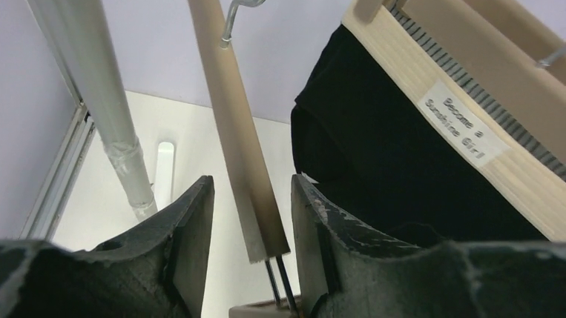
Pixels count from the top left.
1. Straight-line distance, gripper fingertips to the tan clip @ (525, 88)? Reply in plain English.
17.0 centimeters from the fingertips.
